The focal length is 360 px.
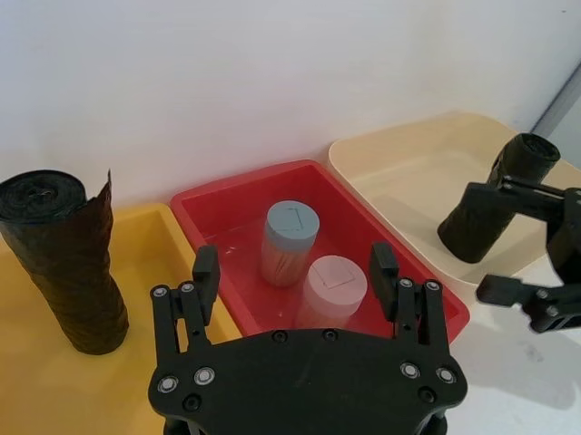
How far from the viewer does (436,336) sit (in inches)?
5.27

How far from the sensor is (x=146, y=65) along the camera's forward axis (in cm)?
26.9

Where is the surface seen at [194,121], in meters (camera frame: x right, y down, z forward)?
(-0.087, -0.089, 0.328)

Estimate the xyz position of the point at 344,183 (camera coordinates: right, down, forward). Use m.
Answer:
(0.063, -0.040, 0.409)

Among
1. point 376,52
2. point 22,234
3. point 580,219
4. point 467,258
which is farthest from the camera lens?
point 467,258

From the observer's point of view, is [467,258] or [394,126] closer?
[467,258]

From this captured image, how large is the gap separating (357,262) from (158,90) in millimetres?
265

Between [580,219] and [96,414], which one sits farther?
[96,414]

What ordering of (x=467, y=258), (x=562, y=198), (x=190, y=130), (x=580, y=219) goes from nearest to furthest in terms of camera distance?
(x=580, y=219) → (x=562, y=198) → (x=190, y=130) → (x=467, y=258)

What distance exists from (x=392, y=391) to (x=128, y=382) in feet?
0.843

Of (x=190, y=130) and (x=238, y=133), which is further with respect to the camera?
(x=238, y=133)

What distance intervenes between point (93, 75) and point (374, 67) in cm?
30.2

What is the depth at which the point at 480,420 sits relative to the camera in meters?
0.332

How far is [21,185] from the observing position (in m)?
0.200

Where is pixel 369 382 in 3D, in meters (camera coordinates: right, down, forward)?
(0.023, 0.048, 0.105)

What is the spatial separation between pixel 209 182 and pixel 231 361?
0.961ft

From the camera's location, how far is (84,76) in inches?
9.84

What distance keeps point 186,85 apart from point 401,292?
0.247 m

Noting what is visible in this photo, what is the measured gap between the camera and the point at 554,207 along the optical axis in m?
0.253

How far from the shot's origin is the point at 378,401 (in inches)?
3.96

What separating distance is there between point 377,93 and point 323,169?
127mm

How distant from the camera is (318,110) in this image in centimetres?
41.5

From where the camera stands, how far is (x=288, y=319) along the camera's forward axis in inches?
14.22
